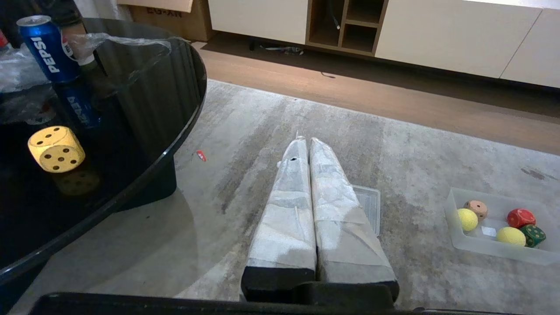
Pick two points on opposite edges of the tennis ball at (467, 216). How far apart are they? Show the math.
Actual size ≈ 6.2 cm
Edge pixels: (465, 208), (472, 229)
Size in pixels = sqrt((472 - 465)^2 + (229 - 208)^2) = 22 px
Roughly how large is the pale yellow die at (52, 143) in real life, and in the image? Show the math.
Actual size ≈ 6.7 cm
Edge pixels: (43, 128), (68, 170)
Size in pixels = sqrt((68 - 43)^2 + (170 - 128)^2) = 49 px
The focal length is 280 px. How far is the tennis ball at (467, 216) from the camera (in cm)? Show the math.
Distance = focal length * actual size / size in pixels = 280 * 6.2 / 22 = 78.9 cm
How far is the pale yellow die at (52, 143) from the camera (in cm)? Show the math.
Distance = focal length * actual size / size in pixels = 280 * 6.7 / 49 = 38.3 cm
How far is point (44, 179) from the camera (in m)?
0.41
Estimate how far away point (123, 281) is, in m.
0.73
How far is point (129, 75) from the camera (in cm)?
62.1
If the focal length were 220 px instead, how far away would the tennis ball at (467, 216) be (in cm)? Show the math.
Distance = focal length * actual size / size in pixels = 220 * 6.2 / 22 = 62.0 cm
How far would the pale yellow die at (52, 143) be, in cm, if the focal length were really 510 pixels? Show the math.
Distance = focal length * actual size / size in pixels = 510 * 6.7 / 49 = 69.7 cm
